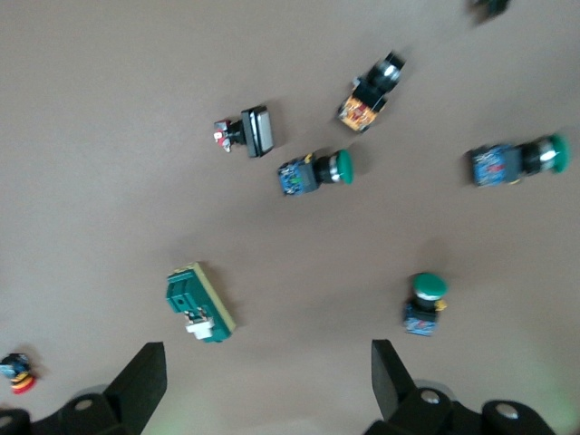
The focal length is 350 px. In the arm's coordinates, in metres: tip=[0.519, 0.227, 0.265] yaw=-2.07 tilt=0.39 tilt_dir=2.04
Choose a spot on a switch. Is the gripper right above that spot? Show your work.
Switch: pixel (200, 303)
Going straight down, the gripper lands at: (330, 180)
Gap right in the picture: about -0.169 m
Gap up in the picture: about -0.181 m
Picture right, in the arm's axes = (cos(yaw), sin(yaw)) = (cos(-2.07), sin(-2.07)) = (-0.479, -0.878)
Picture up, in the arm's axes = (-sin(yaw), cos(yaw)) = (0.878, -0.479)
Move = gap right * picture right + gap up * picture up = -0.169 * (-0.479, -0.878) + (-0.181) * (0.878, -0.479) = (-0.078, 0.235) m
Target = tip + move = (0.519, 0.227) + (-0.078, 0.235) = (0.441, 0.462) m
Distance to move = sqrt((-0.078)^2 + 0.235^2) = 0.248 m
Lined up (within 0.02 m)? 0.248 >= 0.02, so no
